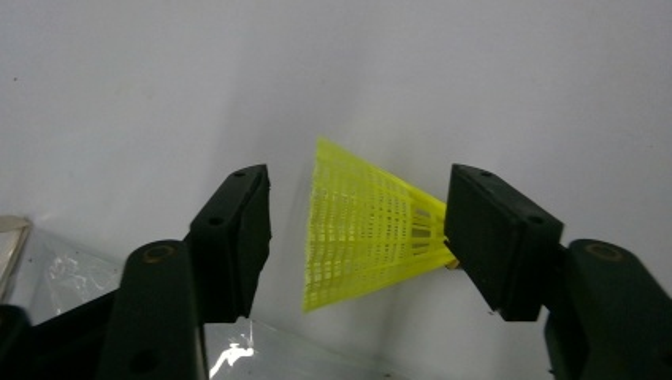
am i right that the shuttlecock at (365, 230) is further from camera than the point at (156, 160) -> no
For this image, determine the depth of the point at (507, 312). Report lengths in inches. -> Looks like 3.1 inches.
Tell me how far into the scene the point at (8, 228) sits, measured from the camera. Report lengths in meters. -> Approximately 0.182 meters.
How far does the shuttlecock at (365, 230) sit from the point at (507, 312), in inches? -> ~1.8 inches
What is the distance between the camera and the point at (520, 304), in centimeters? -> Estimated at 7.8 centimeters.
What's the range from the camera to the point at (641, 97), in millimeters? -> The depth is 141 millimeters.
